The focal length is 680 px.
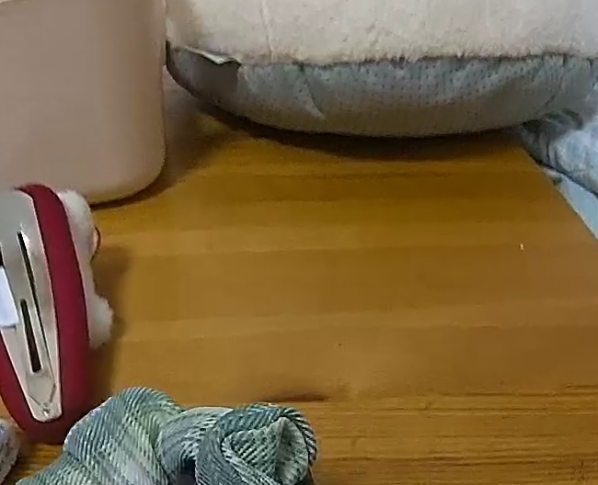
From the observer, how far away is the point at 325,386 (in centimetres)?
23.4

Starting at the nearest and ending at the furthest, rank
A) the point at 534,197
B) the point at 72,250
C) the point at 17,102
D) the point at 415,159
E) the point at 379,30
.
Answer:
the point at 72,250
the point at 17,102
the point at 379,30
the point at 534,197
the point at 415,159

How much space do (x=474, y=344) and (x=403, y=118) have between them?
152 mm

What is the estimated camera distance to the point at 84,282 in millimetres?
244

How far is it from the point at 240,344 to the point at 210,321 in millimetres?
18

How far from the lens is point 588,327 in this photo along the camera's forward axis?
265 mm

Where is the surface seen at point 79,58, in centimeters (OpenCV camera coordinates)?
(-9.8, -8.6, 29.8)

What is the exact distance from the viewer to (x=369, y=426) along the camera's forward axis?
218mm

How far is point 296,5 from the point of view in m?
0.347

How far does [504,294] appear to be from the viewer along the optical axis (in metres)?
0.283

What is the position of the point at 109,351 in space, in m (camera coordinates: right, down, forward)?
(-0.071, 0.040, 0.250)

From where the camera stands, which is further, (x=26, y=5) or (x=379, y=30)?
(x=379, y=30)

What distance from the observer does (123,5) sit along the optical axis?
11.59 inches

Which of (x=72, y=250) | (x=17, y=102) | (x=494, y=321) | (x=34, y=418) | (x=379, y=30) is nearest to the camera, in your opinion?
(x=34, y=418)

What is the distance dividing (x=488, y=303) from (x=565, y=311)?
3.3 cm

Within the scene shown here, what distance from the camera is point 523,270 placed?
300 mm

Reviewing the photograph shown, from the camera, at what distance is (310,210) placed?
34.7 cm

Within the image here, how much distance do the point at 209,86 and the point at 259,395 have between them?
237 millimetres

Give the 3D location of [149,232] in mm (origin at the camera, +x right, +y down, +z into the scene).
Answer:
(-72, -5, 327)

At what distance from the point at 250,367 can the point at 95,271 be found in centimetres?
9.7

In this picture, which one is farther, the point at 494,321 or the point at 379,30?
the point at 379,30

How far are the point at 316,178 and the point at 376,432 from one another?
0.189m

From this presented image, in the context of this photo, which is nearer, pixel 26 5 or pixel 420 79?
pixel 26 5
